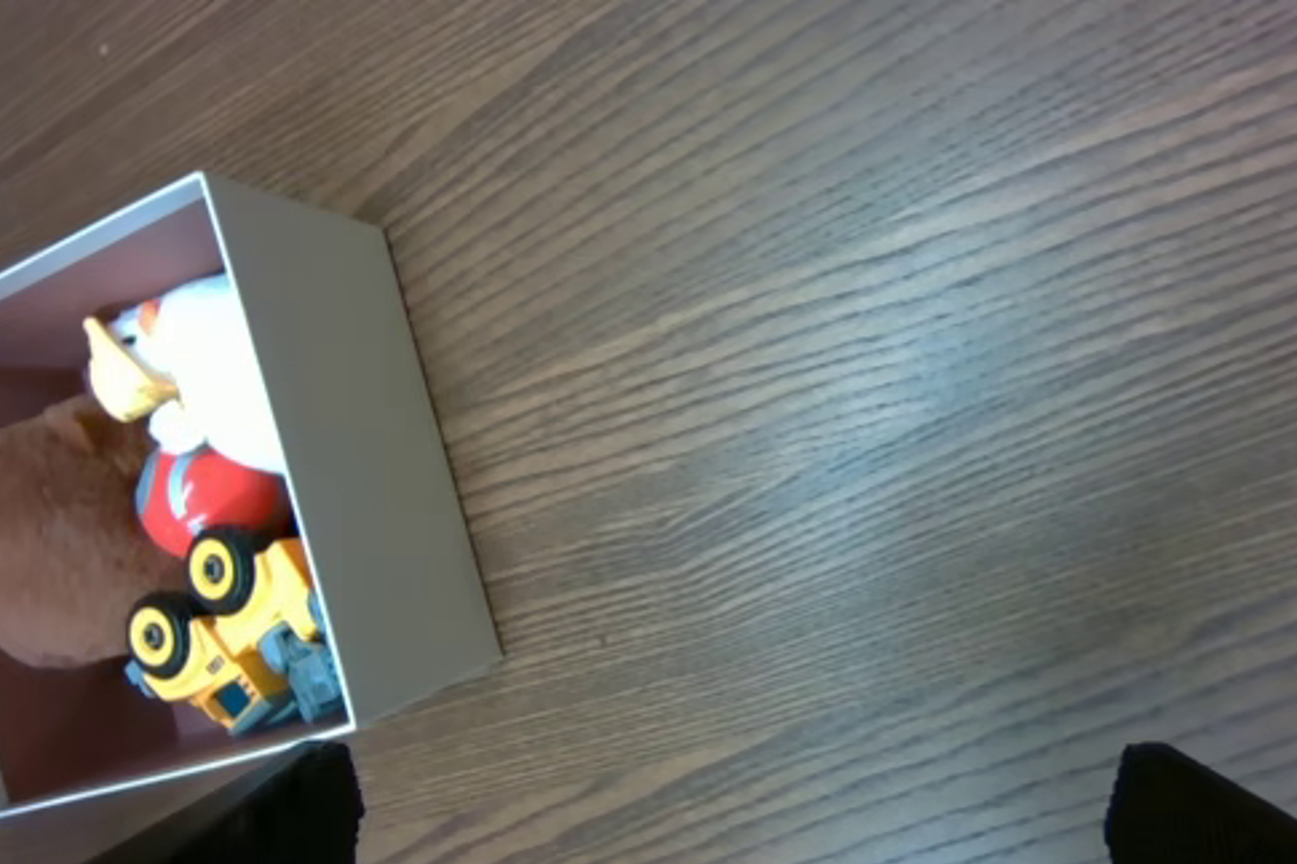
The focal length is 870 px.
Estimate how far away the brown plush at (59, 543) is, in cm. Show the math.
True span ≈ 10.1 cm
Opposite edges: (27, 421), (90, 661)
Span in the image = √((90 - 27)² + (661 - 421)²) = 248 px
Distance = focal length × true span / span in the image = 870 × 10.1 / 248 = 35.4 cm
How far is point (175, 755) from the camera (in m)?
0.349
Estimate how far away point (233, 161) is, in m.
0.394
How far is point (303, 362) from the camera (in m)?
0.302
